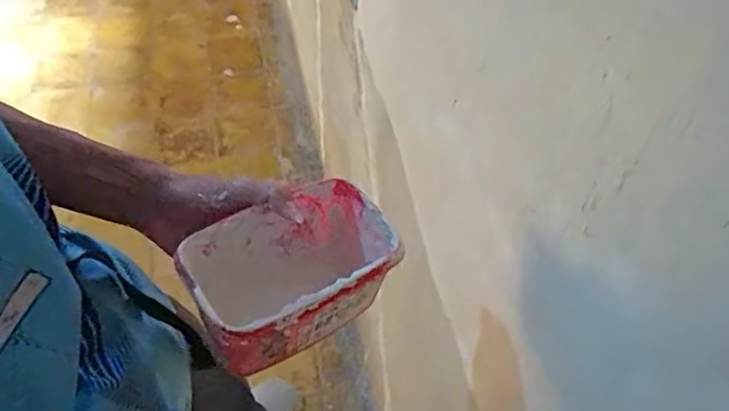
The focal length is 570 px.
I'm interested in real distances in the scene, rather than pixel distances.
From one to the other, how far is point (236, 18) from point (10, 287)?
7.182 ft

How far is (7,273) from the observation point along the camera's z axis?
32.7 centimetres

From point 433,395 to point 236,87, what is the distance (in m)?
1.435

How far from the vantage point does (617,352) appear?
34.3cm

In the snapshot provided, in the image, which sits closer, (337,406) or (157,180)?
(157,180)

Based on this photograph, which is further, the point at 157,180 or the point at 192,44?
the point at 192,44

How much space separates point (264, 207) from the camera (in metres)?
0.441

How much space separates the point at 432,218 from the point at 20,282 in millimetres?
452

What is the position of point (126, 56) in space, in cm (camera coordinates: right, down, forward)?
(-92.7, -57.9, 221.0)

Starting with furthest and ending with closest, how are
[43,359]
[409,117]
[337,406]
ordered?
[337,406] > [409,117] > [43,359]

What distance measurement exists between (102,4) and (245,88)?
2.655 ft

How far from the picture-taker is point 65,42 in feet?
7.353

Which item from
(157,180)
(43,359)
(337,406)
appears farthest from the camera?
(337,406)

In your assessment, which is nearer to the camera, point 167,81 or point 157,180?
point 157,180

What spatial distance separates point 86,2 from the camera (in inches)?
94.39

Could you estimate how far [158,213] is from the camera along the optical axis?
455 millimetres

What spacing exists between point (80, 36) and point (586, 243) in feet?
7.833

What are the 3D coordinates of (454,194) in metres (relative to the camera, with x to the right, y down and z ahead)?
(0.097, -0.012, 0.615)

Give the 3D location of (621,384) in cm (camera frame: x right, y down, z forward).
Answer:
(15.5, 10.8, 34.2)

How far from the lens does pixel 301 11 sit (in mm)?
2264

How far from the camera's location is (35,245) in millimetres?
342

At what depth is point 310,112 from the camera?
2015 mm

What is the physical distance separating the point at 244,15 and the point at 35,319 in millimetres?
2197
